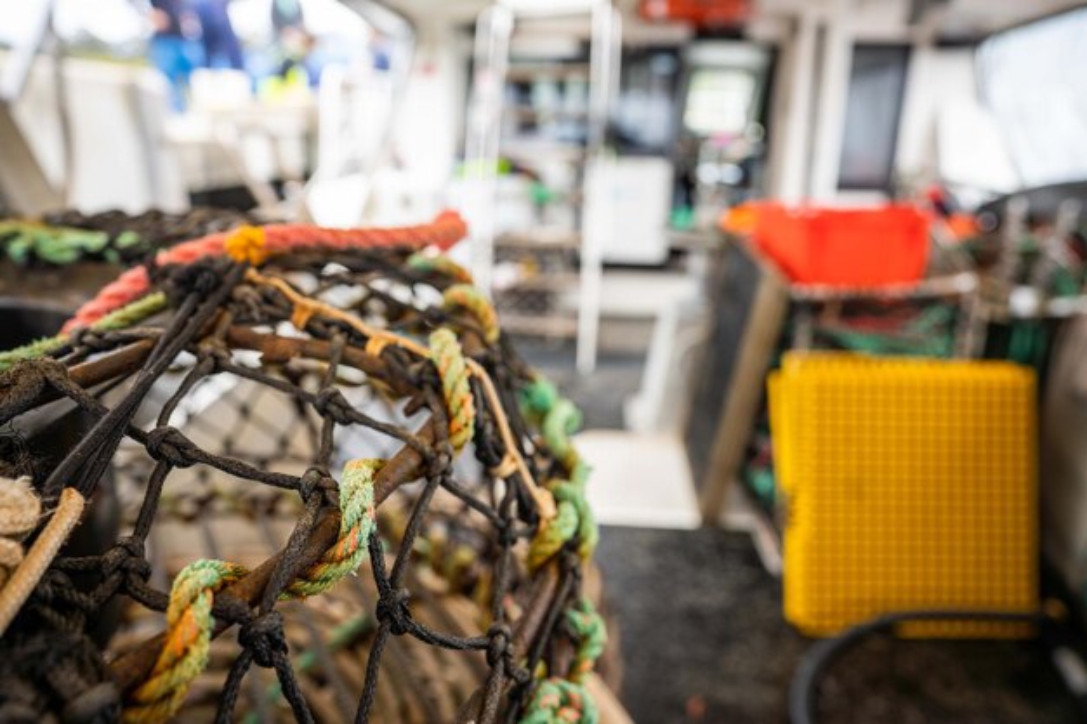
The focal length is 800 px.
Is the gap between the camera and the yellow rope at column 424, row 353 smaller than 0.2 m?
no
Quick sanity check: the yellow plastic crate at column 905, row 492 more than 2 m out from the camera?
no
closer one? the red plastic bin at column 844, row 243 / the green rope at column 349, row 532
the green rope
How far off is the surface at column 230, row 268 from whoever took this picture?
roughly 0.55 m
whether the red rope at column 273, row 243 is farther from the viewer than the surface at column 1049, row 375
no
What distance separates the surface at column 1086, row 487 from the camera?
roughly 1.58 m
